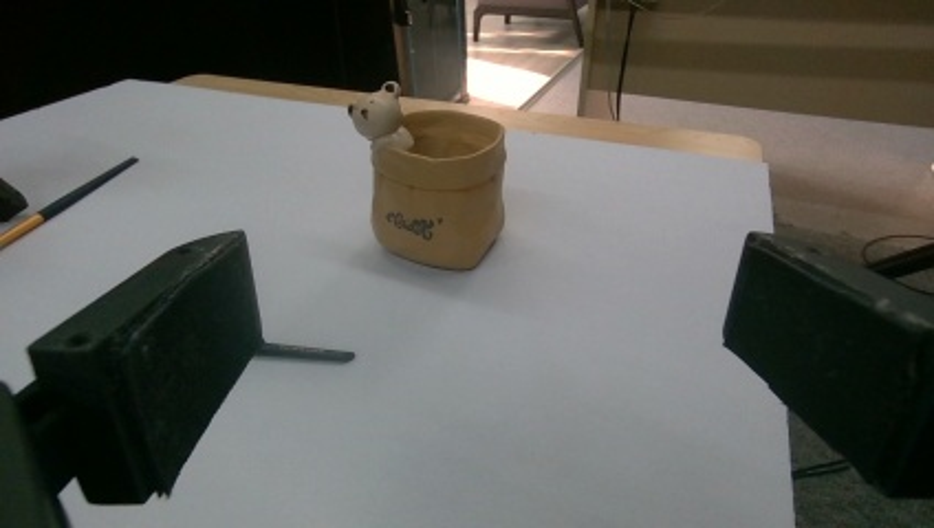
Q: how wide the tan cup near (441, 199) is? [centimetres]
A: about 7.6 centimeters
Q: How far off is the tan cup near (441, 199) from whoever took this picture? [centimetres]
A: about 26.7 centimeters
